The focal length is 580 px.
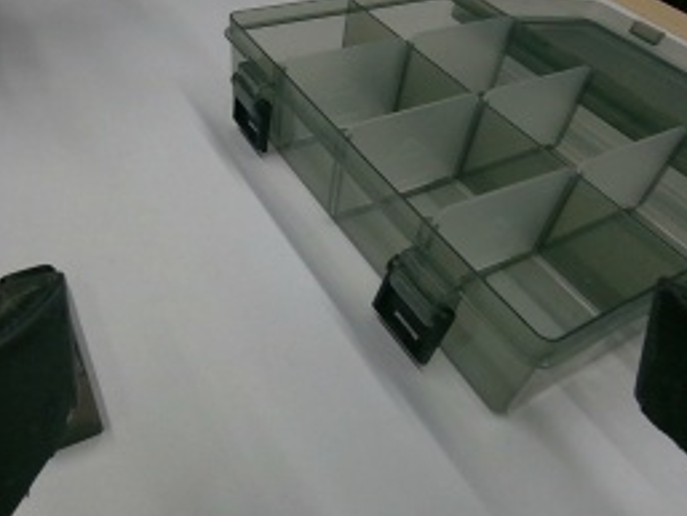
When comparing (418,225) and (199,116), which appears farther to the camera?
(199,116)

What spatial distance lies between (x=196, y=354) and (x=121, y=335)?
0.083 ft

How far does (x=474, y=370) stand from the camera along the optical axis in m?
0.180

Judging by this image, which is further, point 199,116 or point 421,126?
point 199,116

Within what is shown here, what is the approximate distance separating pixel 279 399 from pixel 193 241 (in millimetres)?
72

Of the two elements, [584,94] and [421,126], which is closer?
[421,126]

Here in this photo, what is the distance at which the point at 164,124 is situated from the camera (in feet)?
0.853

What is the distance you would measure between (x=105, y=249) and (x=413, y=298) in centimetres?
11.2

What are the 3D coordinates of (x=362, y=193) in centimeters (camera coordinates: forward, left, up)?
(20.0, -0.6, 2.2)

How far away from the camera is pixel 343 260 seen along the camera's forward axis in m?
0.217

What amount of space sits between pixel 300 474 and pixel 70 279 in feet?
0.339

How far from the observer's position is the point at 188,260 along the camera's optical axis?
0.679 feet

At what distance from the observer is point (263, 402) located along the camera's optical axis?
6.83 inches

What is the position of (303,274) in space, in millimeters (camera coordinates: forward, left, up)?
(210, 15, -6)

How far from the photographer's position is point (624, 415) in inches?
7.38

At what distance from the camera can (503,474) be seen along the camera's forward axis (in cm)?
16.9

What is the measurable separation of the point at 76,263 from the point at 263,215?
0.071 meters

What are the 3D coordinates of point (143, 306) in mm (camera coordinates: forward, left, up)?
(191, 67, -16)

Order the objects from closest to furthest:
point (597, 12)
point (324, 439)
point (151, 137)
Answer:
point (324, 439)
point (151, 137)
point (597, 12)

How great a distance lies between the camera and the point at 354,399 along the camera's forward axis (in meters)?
0.178

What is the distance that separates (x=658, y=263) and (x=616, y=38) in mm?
234

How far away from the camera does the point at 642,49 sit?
1.182 feet

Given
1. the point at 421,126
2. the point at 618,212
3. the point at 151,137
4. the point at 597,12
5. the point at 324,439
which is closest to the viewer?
the point at 324,439
